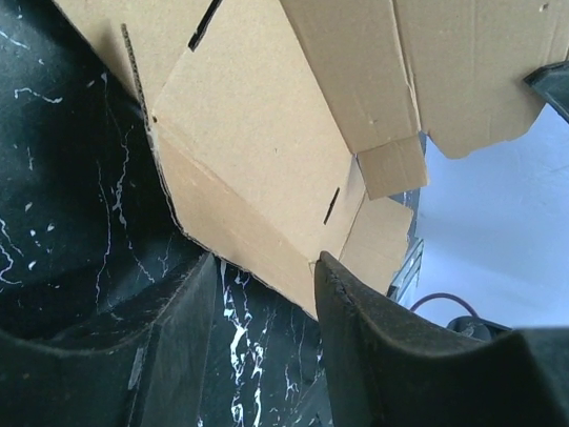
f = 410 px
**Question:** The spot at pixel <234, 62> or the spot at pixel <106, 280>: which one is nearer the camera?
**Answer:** The spot at pixel <106, 280>

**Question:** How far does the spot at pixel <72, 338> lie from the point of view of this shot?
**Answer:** Around 0.069 m

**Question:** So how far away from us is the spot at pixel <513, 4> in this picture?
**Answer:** Around 0.206 m

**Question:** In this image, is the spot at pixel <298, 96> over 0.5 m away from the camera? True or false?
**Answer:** False

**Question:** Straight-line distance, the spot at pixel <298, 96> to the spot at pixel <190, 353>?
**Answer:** Around 0.164 m

